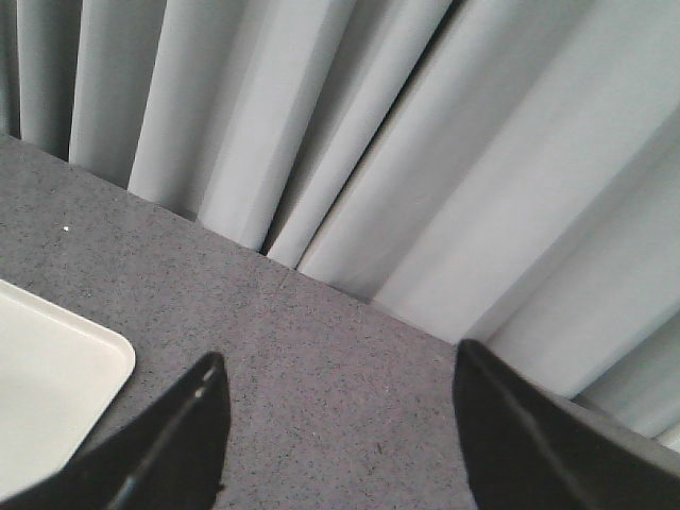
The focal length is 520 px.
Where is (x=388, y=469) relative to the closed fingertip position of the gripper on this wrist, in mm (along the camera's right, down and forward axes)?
(48, 193, 408)

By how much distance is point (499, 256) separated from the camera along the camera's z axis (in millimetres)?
614

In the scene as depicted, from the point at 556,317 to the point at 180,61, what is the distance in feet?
1.753

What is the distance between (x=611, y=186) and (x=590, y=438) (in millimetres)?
518

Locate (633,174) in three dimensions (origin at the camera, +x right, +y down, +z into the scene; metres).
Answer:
(0.296, -0.068, 0.527)

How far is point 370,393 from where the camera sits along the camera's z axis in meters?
0.584

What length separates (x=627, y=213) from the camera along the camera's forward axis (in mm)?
570

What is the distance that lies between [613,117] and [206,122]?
1.419 feet

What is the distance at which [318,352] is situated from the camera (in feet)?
1.960

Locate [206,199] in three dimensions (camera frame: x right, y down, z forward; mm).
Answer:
(-168, -56, 677)

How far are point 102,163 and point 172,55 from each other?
0.217 metres

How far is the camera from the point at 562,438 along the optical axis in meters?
0.075

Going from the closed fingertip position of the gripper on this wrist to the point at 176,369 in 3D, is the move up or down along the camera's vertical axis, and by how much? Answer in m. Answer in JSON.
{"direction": "down", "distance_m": 0.092}

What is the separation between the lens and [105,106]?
25.07 inches

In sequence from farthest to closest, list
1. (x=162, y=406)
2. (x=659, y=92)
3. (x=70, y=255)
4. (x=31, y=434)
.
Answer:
(x=70, y=255) > (x=659, y=92) > (x=31, y=434) > (x=162, y=406)

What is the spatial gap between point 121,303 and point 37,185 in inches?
7.75

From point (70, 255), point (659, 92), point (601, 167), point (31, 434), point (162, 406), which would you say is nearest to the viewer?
point (162, 406)

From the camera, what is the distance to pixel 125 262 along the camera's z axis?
23.11 inches

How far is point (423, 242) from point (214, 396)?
583mm

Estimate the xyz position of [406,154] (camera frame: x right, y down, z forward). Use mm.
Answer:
(75, -95, 562)

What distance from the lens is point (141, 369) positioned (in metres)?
0.501

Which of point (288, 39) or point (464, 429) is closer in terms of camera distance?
point (464, 429)

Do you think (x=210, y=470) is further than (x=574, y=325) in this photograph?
No

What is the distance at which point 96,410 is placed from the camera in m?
0.453

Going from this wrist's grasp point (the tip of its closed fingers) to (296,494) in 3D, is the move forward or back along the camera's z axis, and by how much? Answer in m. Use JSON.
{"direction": "forward", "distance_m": 0.355}

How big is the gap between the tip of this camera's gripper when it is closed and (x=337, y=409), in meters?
0.459

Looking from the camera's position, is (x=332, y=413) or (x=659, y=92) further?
(x=332, y=413)
